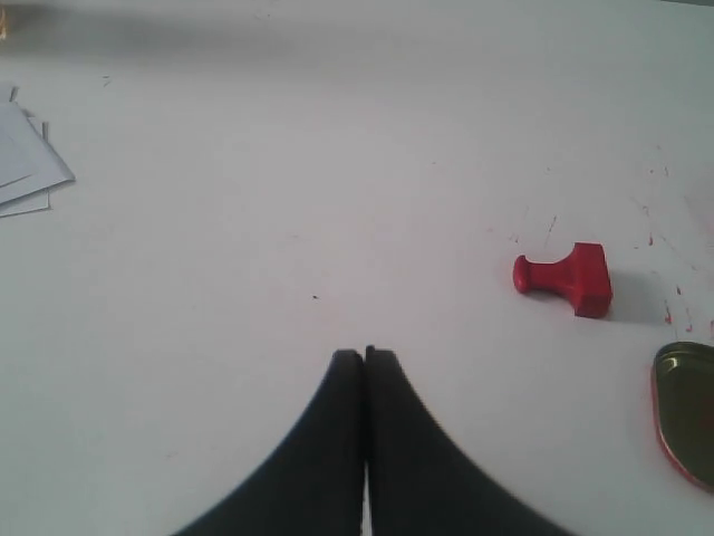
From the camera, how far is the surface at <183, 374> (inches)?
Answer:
11.0 inches or so.
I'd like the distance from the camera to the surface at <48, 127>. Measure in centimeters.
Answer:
Its depth is about 41.0 centimeters.
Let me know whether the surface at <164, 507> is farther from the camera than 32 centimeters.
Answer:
Nope.
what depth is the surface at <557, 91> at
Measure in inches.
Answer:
Maybe 20.0 inches.
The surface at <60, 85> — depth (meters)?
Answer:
I'd estimate 0.450 meters.
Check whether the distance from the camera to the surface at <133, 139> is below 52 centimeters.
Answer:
Yep.
